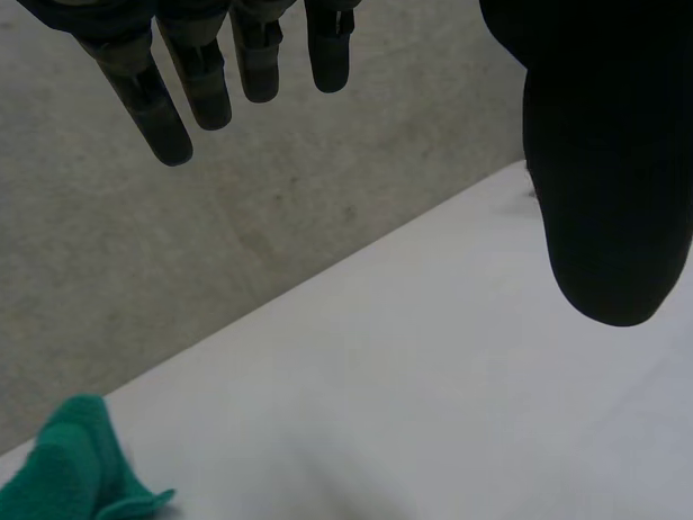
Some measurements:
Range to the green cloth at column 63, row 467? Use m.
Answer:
around 0.298 m
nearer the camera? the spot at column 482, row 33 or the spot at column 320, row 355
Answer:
the spot at column 320, row 355
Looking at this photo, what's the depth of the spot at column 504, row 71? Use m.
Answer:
around 0.937 m
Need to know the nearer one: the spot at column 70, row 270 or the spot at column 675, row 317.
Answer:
the spot at column 675, row 317
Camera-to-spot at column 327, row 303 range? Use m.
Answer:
around 0.652 m
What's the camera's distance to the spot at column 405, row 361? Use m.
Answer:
around 0.447 m
